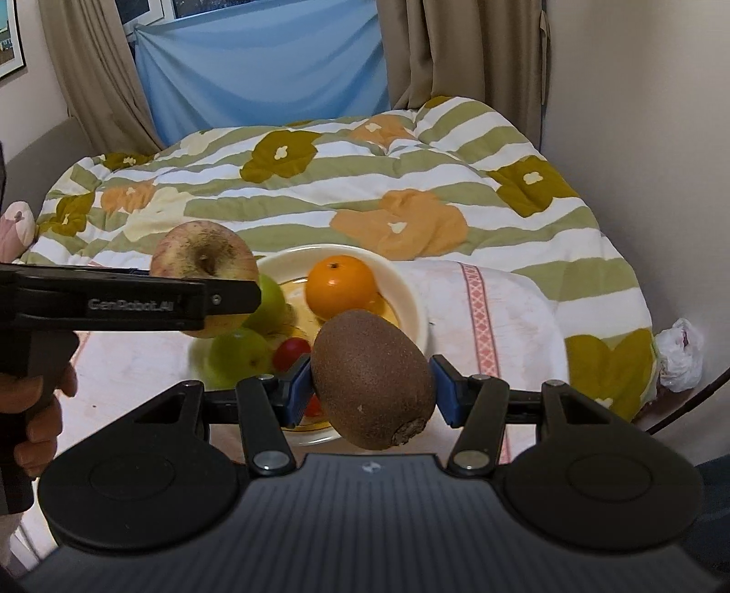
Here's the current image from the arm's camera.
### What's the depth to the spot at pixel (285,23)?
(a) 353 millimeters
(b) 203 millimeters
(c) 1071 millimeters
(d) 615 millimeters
c

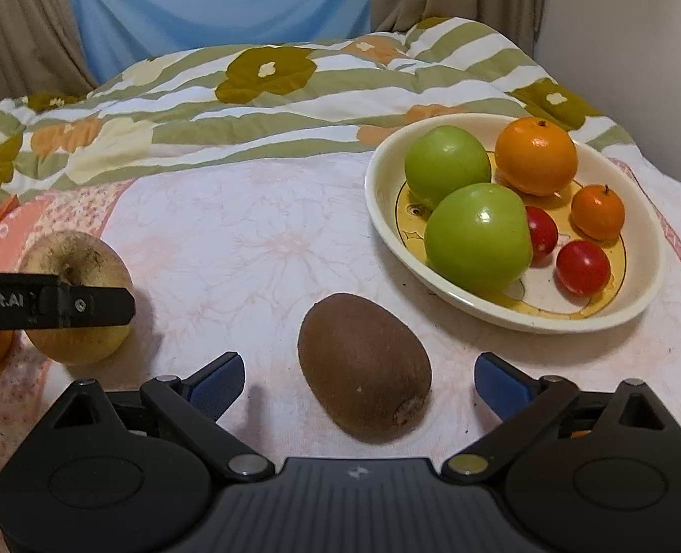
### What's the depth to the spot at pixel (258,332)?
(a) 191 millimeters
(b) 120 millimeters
a

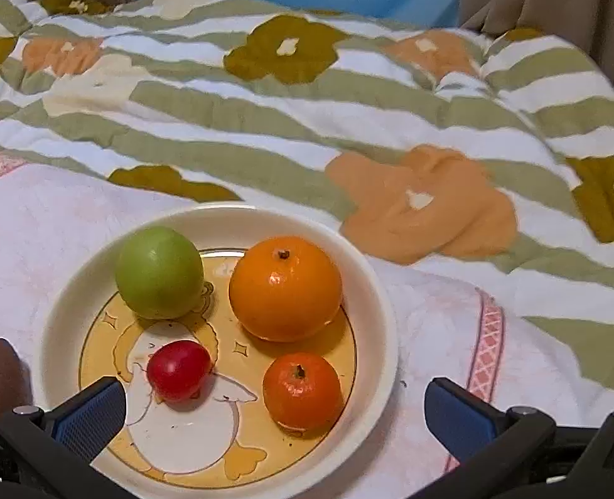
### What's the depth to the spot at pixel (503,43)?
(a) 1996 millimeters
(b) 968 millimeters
b

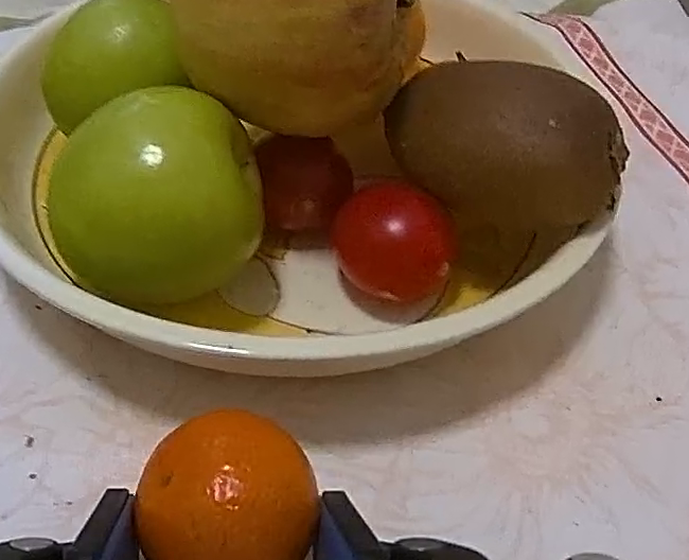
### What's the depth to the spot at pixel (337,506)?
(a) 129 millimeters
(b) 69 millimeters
a

